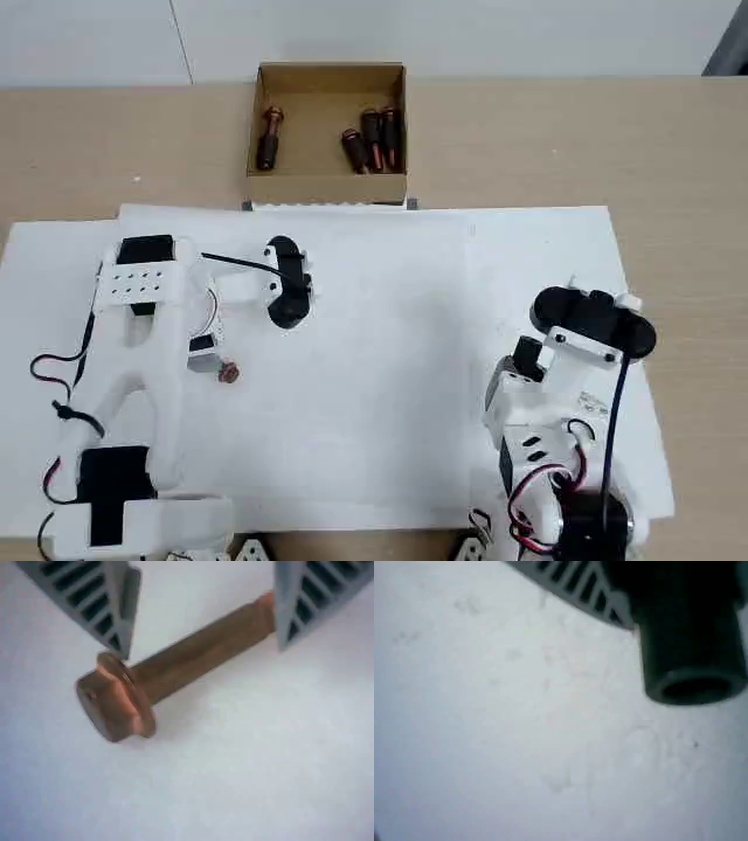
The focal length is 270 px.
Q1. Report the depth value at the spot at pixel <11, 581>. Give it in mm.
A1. 122

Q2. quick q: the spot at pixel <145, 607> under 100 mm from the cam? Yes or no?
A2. no

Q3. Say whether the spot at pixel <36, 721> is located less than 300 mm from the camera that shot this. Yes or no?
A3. yes

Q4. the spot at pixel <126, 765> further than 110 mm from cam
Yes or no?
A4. yes

